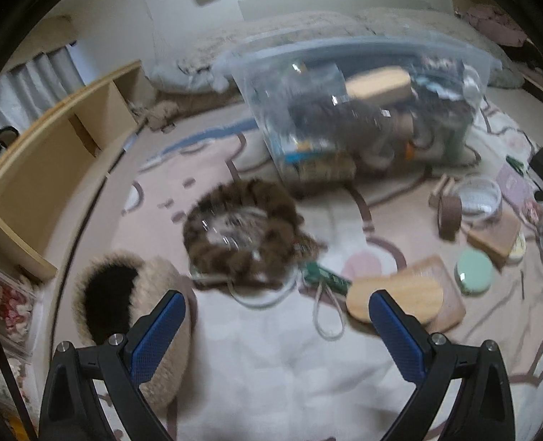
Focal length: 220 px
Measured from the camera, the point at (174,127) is 64.3 centimetres away.
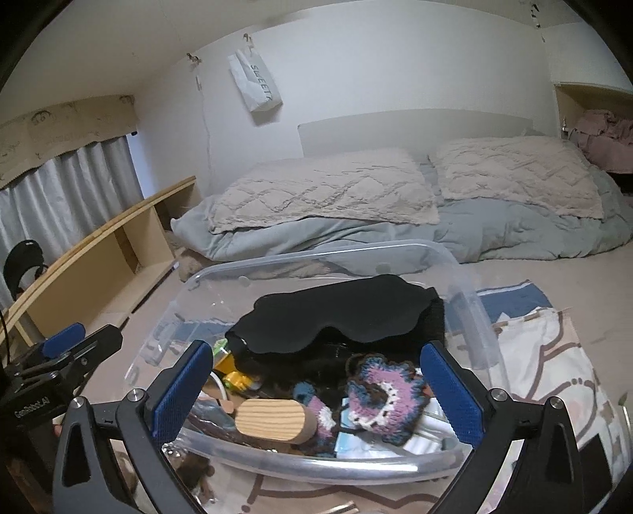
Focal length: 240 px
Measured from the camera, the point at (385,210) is 61.2 centimetres away.
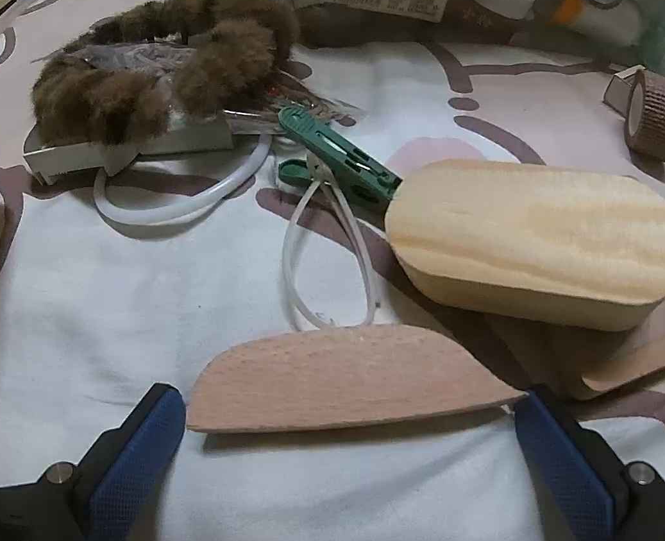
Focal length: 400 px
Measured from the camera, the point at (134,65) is 16.5 centimetres away.
